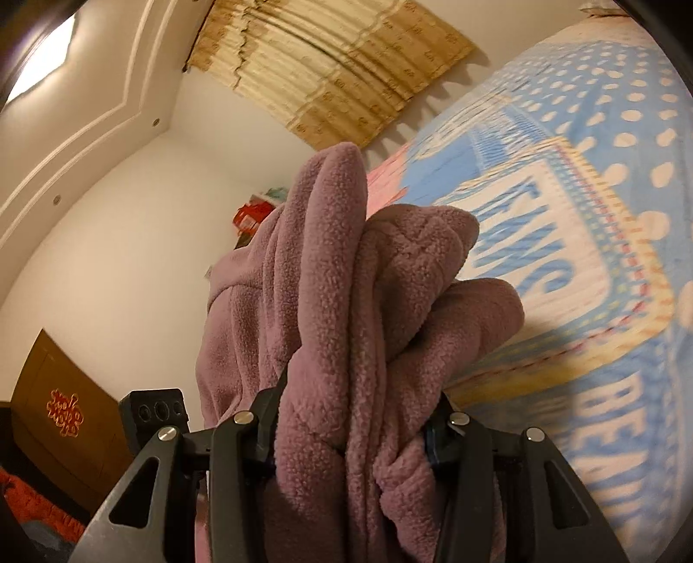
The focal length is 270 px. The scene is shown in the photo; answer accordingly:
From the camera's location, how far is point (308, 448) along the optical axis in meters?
0.07

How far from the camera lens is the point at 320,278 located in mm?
85

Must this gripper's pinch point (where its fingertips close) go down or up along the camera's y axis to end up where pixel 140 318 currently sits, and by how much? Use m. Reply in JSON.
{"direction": "down", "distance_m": 0.105}

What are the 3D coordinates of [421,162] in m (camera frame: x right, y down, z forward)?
(0.192, -0.361, 0.619)

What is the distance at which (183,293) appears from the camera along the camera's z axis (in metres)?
1.72

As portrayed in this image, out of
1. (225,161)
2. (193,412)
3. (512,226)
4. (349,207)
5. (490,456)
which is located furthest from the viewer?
(225,161)

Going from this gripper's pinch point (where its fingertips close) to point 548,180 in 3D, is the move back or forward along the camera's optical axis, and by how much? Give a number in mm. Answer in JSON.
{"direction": "forward", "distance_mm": 71}

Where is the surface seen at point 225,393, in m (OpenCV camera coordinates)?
(-0.073, 0.056, 0.139)

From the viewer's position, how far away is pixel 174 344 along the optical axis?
1.56m

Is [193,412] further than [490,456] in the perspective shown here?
Yes

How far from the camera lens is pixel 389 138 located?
1.65 meters

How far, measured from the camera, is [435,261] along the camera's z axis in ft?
0.31

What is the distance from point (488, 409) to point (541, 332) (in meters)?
0.06

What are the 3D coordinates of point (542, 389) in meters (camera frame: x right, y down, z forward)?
(0.114, 0.053, 0.119)

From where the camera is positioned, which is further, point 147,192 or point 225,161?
point 225,161

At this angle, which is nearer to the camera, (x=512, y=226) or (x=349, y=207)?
(x=349, y=207)

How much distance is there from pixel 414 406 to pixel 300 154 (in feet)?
7.52

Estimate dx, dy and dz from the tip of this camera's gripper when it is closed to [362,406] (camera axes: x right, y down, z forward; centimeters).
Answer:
(0.3, -0.4, -5.3)

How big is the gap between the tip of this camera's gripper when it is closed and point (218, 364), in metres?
0.08

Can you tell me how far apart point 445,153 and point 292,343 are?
1.926 feet

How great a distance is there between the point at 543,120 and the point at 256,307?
1.473 feet

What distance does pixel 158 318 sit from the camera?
60.80 inches

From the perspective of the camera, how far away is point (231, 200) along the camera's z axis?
7.234 ft

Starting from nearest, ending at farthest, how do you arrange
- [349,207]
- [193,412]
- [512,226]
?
1. [349,207]
2. [512,226]
3. [193,412]

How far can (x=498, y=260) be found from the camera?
21.6 centimetres

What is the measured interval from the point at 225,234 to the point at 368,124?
1.46m

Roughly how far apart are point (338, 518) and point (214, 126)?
2787 mm
